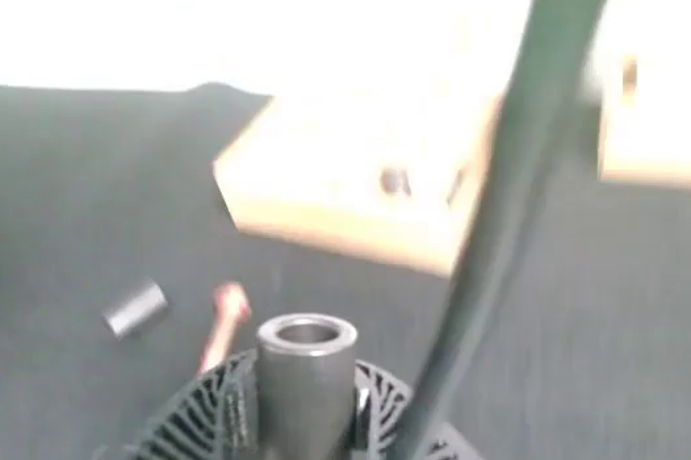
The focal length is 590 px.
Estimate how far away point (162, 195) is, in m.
0.43
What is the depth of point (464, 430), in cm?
27.5
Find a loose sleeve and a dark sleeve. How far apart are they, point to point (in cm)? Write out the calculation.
Loose sleeve: pixel (135, 306), depth: about 35.9 cm
Dark sleeve: pixel (304, 418), depth: about 11.1 cm
Offset across the image: about 11.7 cm
Depth offset = 35.9 - 11.1 = 24.8 cm
Straight-line distance = sqrt(offset across the image^2 + depth offset^2) = sqrt(11.7^2 + 24.8^2) = 27.4 cm
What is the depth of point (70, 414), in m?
0.32
